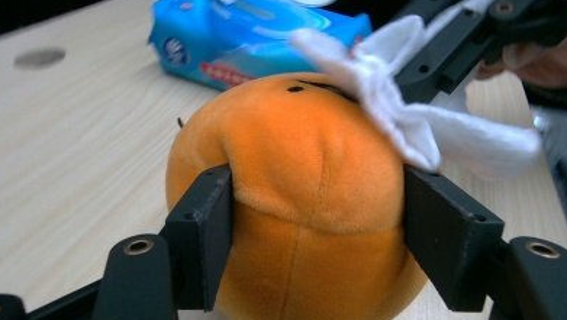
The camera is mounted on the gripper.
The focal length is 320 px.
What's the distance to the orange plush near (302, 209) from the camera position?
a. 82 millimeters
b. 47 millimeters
a.
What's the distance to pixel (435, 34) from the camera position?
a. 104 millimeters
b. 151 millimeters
a.
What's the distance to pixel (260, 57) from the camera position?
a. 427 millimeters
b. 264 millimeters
b.
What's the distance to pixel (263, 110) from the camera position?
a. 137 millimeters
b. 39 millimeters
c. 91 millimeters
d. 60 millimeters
c.
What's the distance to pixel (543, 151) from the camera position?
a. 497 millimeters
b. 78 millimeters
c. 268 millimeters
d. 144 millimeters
c.
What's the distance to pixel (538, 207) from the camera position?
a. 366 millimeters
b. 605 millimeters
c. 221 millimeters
c.
